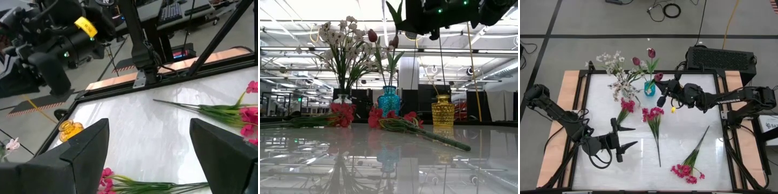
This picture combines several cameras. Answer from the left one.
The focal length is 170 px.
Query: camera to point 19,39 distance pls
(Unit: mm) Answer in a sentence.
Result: From the lens, point 19,39 is about 256 mm away.
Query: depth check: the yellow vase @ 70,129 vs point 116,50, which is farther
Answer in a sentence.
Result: Of the pair the yellow vase @ 70,129 and point 116,50, the one farther out is point 116,50.
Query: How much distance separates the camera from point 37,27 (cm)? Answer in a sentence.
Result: The depth of point 37,27 is 26.1 cm.
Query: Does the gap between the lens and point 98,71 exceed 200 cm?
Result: Yes
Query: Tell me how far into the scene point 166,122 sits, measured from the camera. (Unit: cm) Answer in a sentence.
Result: The range from the camera to point 166,122 is 50.4 cm.
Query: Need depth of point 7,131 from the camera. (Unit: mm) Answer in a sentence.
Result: The range from the camera to point 7,131 is 2951 mm.
